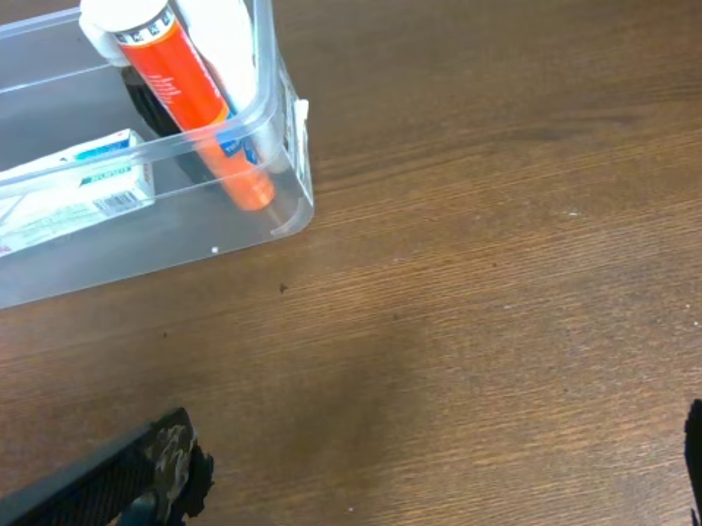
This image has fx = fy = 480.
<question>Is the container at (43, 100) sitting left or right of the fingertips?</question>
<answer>left</answer>
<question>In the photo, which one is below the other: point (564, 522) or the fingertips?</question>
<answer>point (564, 522)</answer>
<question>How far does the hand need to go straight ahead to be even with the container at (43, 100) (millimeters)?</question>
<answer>~252 mm</answer>
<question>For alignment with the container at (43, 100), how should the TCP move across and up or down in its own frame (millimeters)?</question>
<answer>left: 251 mm / up: 40 mm</answer>
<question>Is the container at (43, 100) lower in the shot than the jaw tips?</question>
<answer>no</answer>
